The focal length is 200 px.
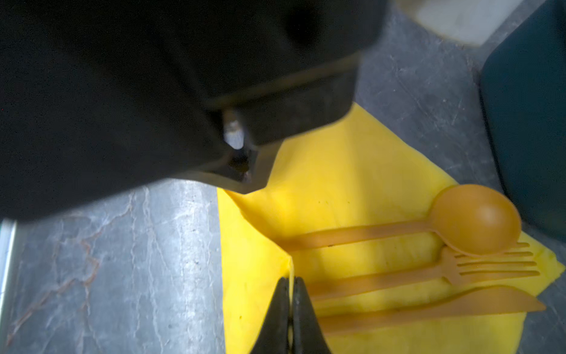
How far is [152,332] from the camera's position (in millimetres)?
123

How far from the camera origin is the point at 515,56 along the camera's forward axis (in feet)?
0.41

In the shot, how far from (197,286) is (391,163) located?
146 millimetres

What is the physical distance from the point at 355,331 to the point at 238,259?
7.7 centimetres

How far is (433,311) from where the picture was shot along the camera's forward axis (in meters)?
0.12

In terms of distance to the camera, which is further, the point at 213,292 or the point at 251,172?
the point at 213,292

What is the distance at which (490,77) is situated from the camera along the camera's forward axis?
14.2 cm

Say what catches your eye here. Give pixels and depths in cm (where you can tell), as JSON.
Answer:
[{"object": "napkin", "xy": [341, 184], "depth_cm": 13.7}, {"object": "teal tub", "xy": [536, 121]}]

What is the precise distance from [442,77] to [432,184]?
8.7 cm

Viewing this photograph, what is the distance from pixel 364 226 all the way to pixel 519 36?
0.15 metres

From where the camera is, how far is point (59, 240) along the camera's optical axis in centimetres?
13.2

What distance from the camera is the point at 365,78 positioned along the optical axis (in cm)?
15.7

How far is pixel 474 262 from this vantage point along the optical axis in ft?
0.41

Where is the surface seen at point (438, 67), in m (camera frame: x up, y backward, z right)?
(0.084, -0.160, 0.128)

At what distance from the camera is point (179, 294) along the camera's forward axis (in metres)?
0.13

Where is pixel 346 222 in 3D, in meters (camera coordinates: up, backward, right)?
(-0.027, -0.131, 0.041)
